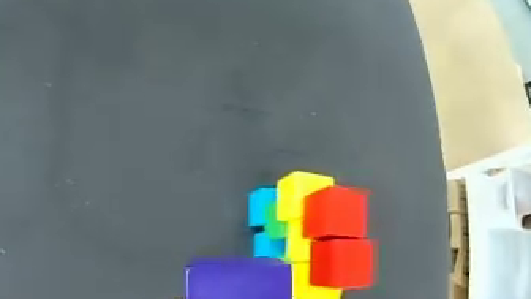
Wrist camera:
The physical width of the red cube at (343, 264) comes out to 1.1 inches.
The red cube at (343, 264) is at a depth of 7.3 inches.
